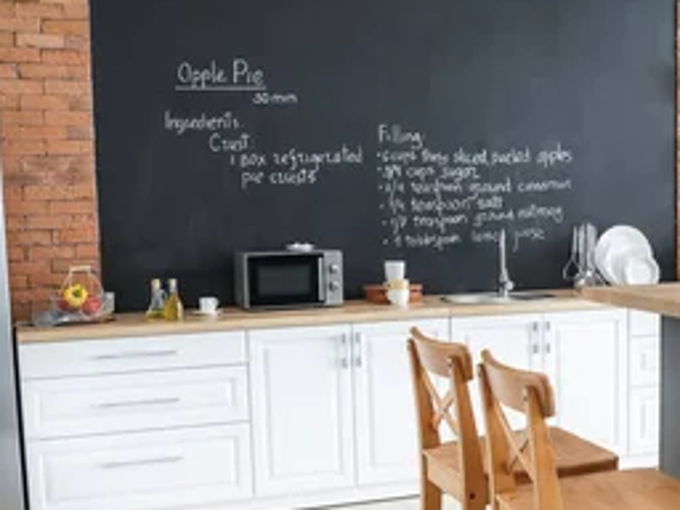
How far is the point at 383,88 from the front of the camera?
5441 mm

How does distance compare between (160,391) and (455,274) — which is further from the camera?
(455,274)

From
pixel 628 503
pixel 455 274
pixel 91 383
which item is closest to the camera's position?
pixel 628 503

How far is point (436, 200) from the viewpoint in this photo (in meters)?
5.52

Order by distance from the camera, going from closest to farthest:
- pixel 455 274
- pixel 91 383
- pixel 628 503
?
1. pixel 628 503
2. pixel 91 383
3. pixel 455 274

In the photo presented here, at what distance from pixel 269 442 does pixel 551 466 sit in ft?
9.17

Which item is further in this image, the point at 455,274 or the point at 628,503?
the point at 455,274

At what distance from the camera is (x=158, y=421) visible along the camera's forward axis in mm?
4699

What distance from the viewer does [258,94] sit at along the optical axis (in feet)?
17.3

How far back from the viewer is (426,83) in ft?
18.1

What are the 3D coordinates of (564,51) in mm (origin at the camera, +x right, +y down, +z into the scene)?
(1139, -1029, 5681)

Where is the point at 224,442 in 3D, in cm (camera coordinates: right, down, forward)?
(-48, 79, 476)

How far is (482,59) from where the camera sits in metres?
5.57

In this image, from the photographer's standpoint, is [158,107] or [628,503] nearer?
[628,503]

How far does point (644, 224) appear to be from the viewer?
581cm

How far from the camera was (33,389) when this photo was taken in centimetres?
460

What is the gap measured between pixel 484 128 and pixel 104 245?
1899 millimetres

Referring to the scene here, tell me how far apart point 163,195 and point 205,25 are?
0.78 meters

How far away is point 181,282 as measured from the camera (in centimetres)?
522

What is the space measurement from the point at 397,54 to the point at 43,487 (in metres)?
2.54

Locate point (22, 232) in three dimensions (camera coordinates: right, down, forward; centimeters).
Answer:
(-135, -9, 505)

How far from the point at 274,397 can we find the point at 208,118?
4.36ft

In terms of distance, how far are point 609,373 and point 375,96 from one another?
172 cm
